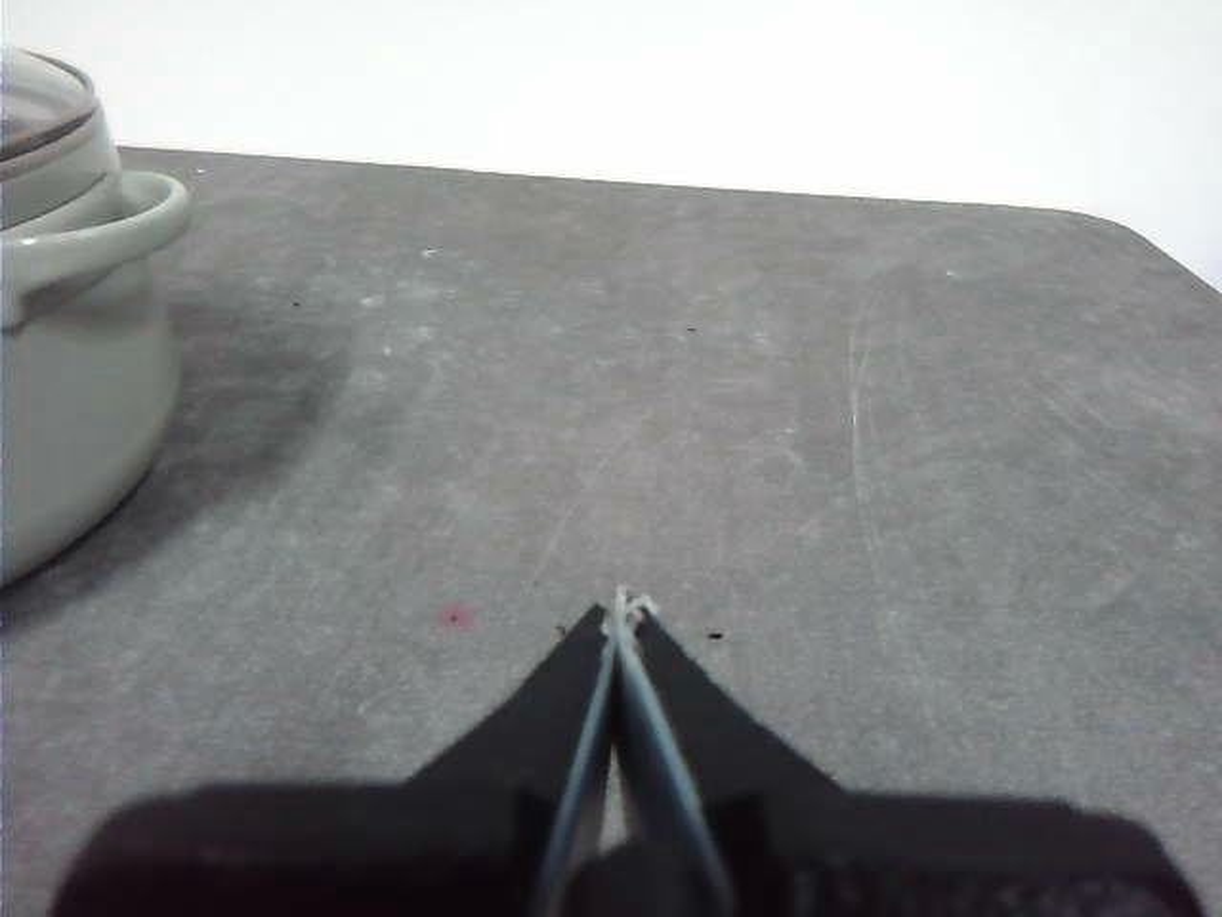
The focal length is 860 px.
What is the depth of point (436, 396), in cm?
41.4
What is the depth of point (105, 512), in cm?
30.1
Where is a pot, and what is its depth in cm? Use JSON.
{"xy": [65, 362], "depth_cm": 26.1}
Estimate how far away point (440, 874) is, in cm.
5.2
